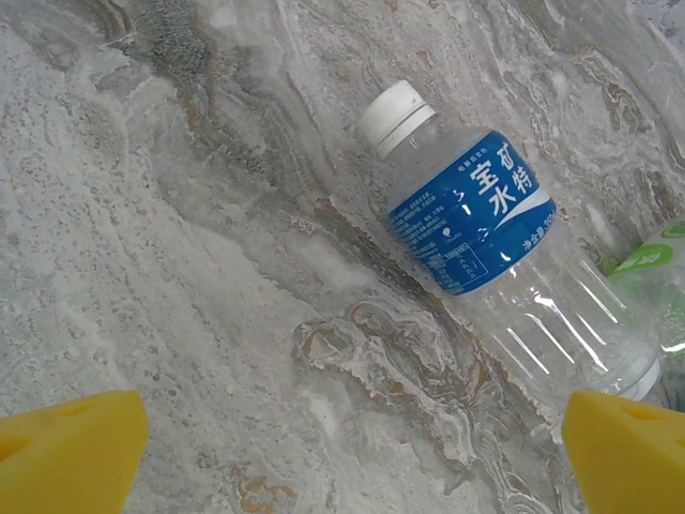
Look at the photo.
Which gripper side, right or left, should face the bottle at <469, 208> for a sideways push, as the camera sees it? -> Right
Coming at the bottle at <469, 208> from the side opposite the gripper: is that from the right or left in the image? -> Right
